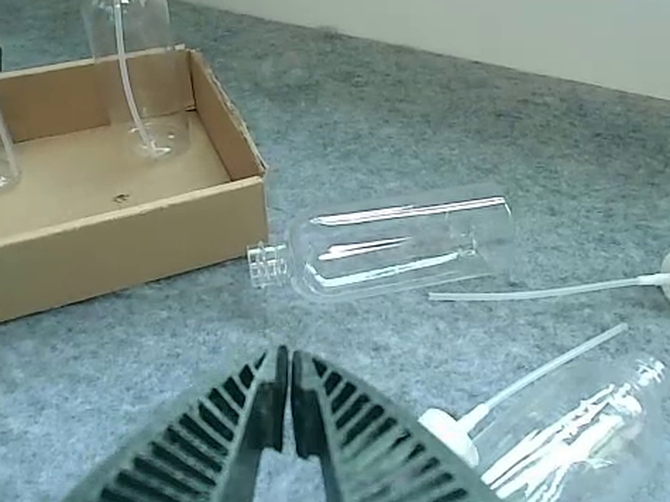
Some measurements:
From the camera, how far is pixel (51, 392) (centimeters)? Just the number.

24.1

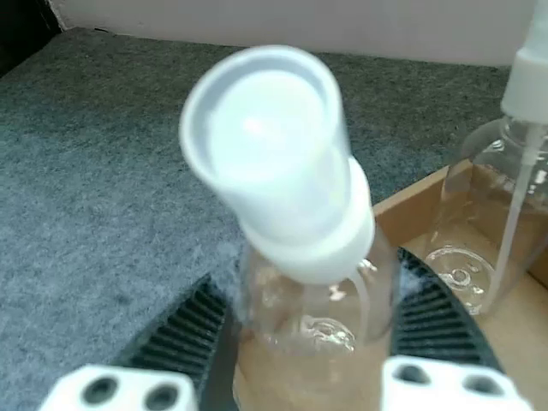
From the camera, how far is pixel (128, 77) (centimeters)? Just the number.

36.5

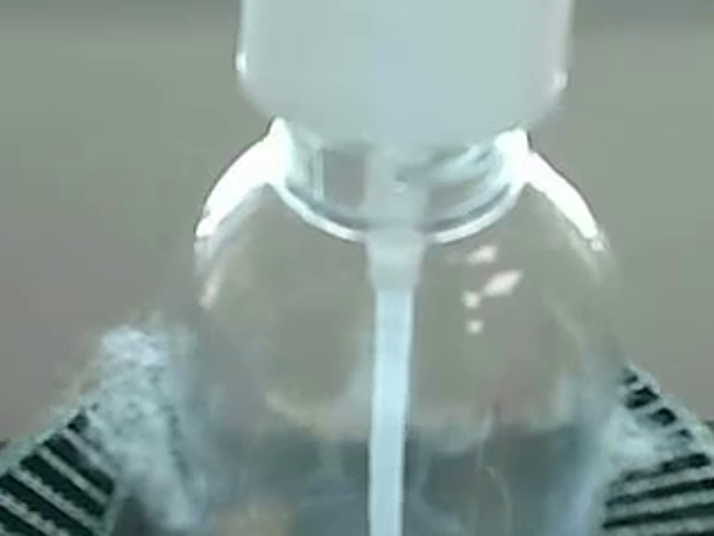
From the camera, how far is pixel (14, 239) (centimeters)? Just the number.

45.3

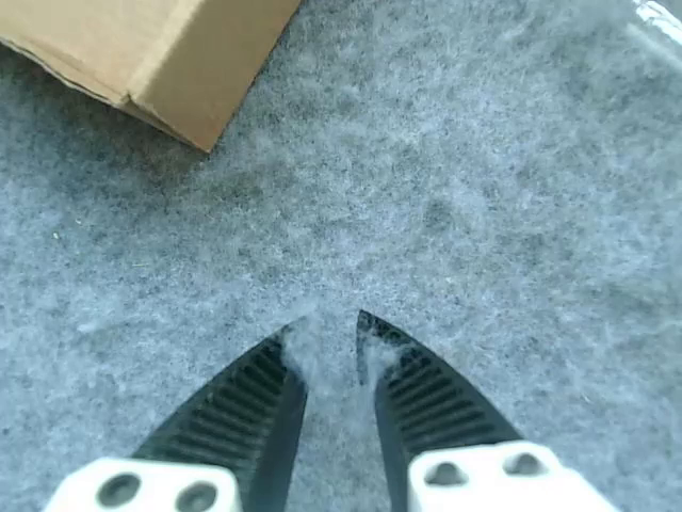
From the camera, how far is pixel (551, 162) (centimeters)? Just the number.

12.7

